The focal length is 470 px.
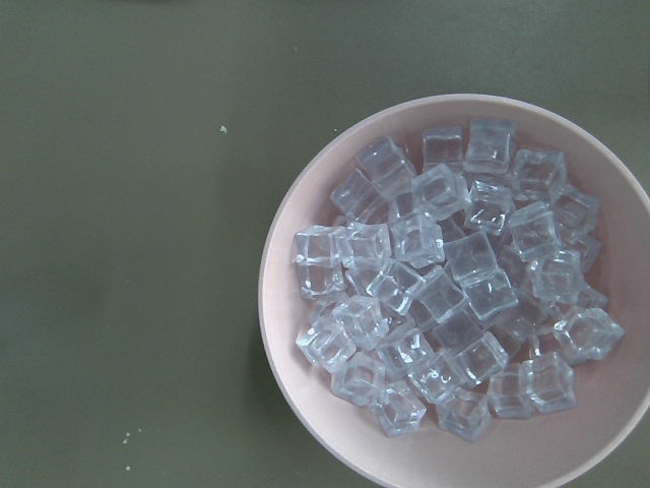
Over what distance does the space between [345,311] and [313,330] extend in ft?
0.075

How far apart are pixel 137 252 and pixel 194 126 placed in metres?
0.104

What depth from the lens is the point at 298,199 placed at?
0.824 feet

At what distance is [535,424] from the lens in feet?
0.845

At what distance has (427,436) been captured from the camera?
27.2 centimetres

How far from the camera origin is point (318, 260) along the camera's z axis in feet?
0.904

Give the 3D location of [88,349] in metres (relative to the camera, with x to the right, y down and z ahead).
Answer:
(-0.180, 0.081, 0.356)

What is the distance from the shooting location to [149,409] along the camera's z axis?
348 mm

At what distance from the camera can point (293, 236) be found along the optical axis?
0.268 m

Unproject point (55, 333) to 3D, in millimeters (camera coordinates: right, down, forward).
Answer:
(-208, 70, 360)

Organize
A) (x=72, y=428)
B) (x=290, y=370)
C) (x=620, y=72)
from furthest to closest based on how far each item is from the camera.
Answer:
(x=72, y=428), (x=620, y=72), (x=290, y=370)

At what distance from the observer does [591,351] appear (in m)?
0.252

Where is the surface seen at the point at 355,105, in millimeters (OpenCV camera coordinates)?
(21, -98, 336)

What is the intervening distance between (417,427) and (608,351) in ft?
0.367

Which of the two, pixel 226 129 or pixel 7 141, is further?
pixel 7 141

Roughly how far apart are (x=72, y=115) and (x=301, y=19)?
191mm

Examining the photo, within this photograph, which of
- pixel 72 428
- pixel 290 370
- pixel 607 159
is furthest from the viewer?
pixel 72 428

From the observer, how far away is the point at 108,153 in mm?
360

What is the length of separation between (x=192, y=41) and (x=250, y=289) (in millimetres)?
192

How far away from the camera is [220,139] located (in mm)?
349

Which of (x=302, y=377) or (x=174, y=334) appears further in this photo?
(x=174, y=334)

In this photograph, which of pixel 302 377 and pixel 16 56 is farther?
pixel 16 56

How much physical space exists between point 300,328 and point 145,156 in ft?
0.611
